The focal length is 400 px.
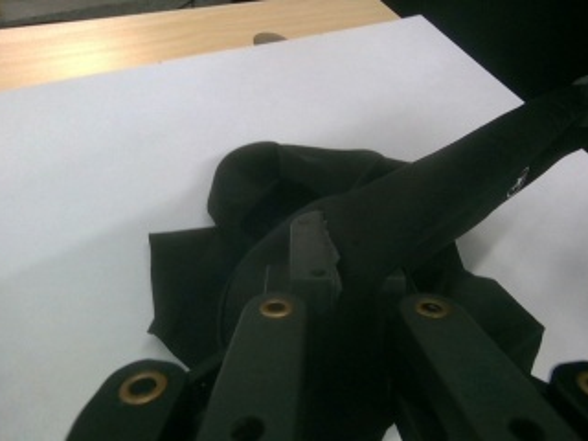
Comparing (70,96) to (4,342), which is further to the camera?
(70,96)

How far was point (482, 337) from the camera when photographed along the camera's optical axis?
64 millimetres

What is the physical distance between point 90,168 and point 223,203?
0.336ft

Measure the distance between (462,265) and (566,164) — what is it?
24.6cm

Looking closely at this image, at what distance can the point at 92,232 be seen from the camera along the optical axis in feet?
0.81

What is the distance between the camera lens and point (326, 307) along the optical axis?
81mm

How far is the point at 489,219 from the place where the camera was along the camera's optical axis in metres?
0.36

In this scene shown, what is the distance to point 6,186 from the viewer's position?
0.808ft

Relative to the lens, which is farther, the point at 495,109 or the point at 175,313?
the point at 495,109

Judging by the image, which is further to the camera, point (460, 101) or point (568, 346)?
point (460, 101)

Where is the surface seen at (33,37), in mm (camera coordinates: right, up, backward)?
(-232, 163, -352)

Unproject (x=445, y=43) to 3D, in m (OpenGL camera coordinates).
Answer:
(0.204, 0.239, -0.535)

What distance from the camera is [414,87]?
1.477ft

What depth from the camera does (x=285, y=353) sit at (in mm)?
60

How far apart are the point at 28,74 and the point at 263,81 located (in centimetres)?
19.7

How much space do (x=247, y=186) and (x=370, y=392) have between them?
18.3 cm

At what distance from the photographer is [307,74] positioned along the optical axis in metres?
0.41

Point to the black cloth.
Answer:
(418, 197)
